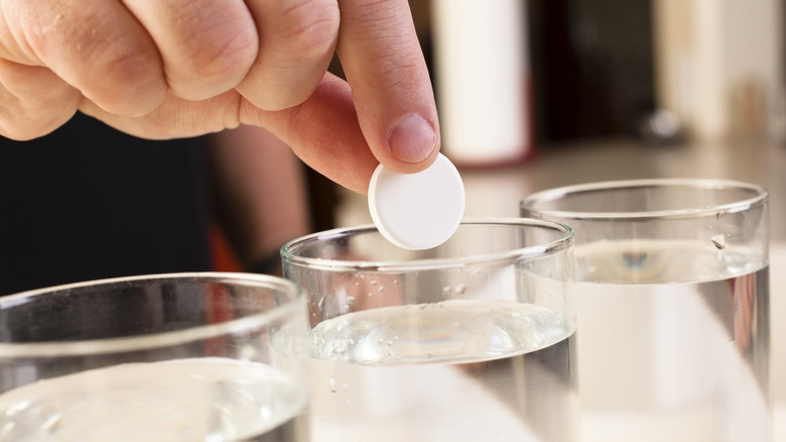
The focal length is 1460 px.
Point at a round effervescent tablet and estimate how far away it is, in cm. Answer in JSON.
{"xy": [417, 204], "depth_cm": 39.6}
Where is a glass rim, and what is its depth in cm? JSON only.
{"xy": [426, 261], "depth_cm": 35.2}
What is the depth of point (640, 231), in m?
0.417
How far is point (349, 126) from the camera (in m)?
0.441
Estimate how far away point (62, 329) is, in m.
0.355
